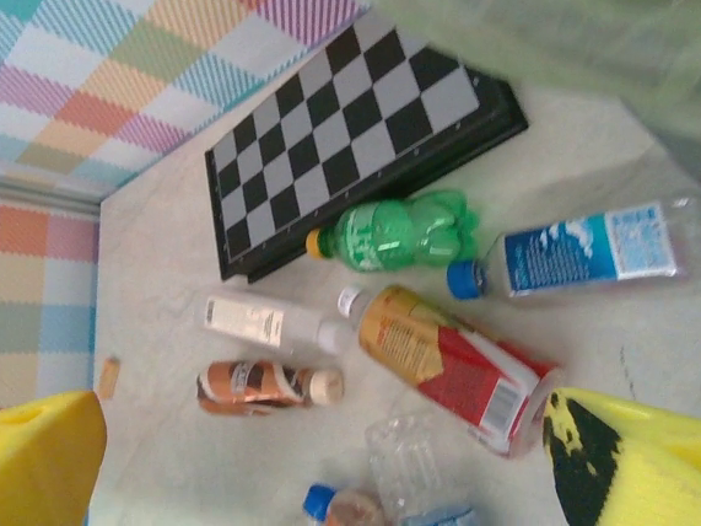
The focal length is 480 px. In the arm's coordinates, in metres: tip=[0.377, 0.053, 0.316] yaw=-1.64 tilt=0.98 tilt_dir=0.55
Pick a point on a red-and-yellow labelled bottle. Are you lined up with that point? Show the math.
Red-and-yellow labelled bottle: pixel (449, 360)
Spot straight below the gripper: (626, 381)
Offset right in the picture ≈ -0.091 m
Offset up in the picture ≈ 0.014 m
Picture right, in the arm's axes = (cos(yaw), sin(yaw)) = (cos(-1.64), sin(-1.64)) = (-0.069, -0.998)
Picture up, in the arm's axes = (-sin(yaw), cos(yaw)) = (0.998, -0.069)
Move = offset right × picture right + offset up × picture up = -0.091 × (-0.069, -0.998) + 0.014 × (0.998, -0.069) = (0.020, 0.090) m
Goal = tip + move = (0.377, 0.053) + (0.020, 0.090) = (0.397, 0.143) m
Length of the move = √(0.020² + 0.090²) = 0.092 m
Lined up (within 0.02 m)? 0.092 ≥ 0.02, so no
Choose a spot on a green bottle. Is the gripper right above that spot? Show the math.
Green bottle: pixel (400, 232)
Spot straight below the gripper: (626, 381)
Offset right in the picture ≈ -0.129 m
Offset up in the picture ≈ 0.113 m
Picture right, in the arm's axes = (cos(yaw), sin(yaw)) = (cos(-1.64), sin(-1.64)) = (-0.069, -0.998)
Picture up, in the arm's axes = (-sin(yaw), cos(yaw)) = (0.998, -0.069)
Move = offset right × picture right + offset up × picture up = -0.129 × (-0.069, -0.998) + 0.113 × (0.998, -0.069) = (0.122, 0.121) m
Goal = tip + move = (0.377, 0.053) + (0.122, 0.121) = (0.499, 0.174) m
Length of the move = √(0.122² + 0.121²) = 0.172 m
Lined up (within 0.02 m)? 0.172 ≥ 0.02, so no
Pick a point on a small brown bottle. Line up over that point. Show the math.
Small brown bottle: pixel (260, 385)
Spot straight below the gripper: (626, 381)
Offset right in the picture ≈ -0.306 m
Offset up in the picture ≈ -0.004 m
Picture right, in the arm's axes = (cos(yaw), sin(yaw)) = (cos(-1.64), sin(-1.64)) = (-0.069, -0.998)
Picture up, in the arm's axes = (-sin(yaw), cos(yaw)) = (0.998, -0.069)
Move = offset right × picture right + offset up × picture up = -0.306 × (-0.069, -0.998) + (-0.004) × (0.998, -0.069) = (0.017, 0.306) m
Goal = tip + move = (0.377, 0.053) + (0.017, 0.306) = (0.394, 0.359) m
Length of the move = √(0.017² + 0.306²) = 0.306 m
Already lined up (within 0.02 m)? 0.306 ≥ 0.02, so no
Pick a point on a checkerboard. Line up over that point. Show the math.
Checkerboard: pixel (345, 145)
Spot straight below the gripper: (626, 381)
Offset right in the picture ≈ -0.190 m
Offset up in the picture ≈ 0.214 m
Picture right, in the arm's axes = (cos(yaw), sin(yaw)) = (cos(-1.64), sin(-1.64)) = (-0.069, -0.998)
Picture up, in the arm's axes = (-sin(yaw), cos(yaw)) = (0.998, -0.069)
Move = offset right × picture right + offset up × picture up = -0.190 × (-0.069, -0.998) + 0.214 × (0.998, -0.069) = (0.227, 0.175) m
Goal = tip + move = (0.377, 0.053) + (0.227, 0.175) = (0.604, 0.228) m
Length of the move = √(0.227² + 0.175²) = 0.287 m
Already lined up (within 0.02 m)? 0.287 ≥ 0.02, so no
